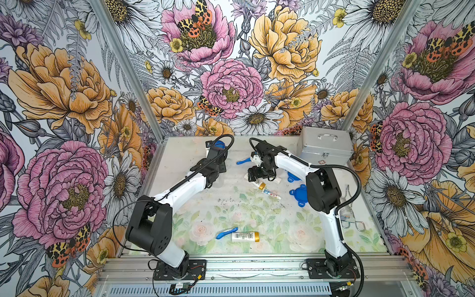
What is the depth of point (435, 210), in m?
0.66
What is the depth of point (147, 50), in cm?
86.3
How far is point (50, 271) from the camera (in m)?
0.55
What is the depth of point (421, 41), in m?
0.71
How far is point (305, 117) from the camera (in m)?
1.16
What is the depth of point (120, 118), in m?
0.86
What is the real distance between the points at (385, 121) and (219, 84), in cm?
83.2
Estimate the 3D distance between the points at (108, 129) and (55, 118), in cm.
22.4
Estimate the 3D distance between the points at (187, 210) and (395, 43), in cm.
120.2
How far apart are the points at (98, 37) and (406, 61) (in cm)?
123.8
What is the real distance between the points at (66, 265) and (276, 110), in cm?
110.8
